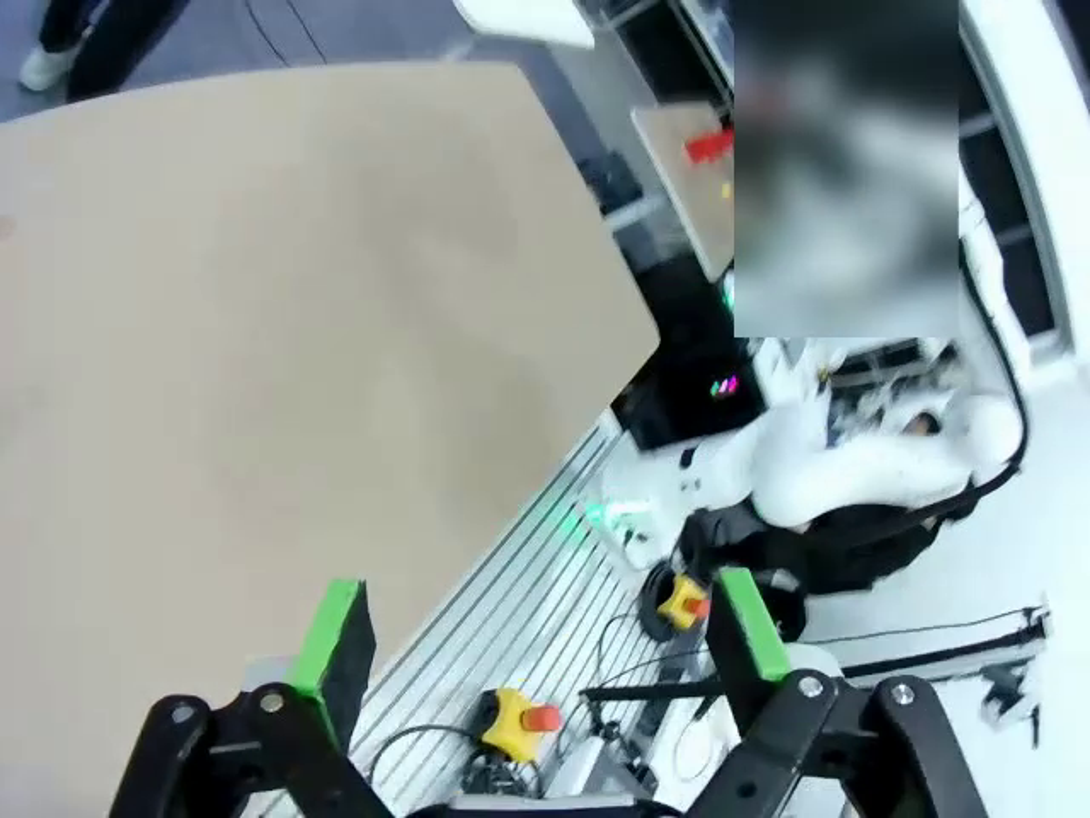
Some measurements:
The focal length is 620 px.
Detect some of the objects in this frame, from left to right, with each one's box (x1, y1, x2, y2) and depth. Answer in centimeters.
small wooden table: [0, 63, 657, 818], 50.9 cm
red object: [519, 706, 562, 733], 71.7 cm
red object: [685, 128, 734, 164], 223.7 cm

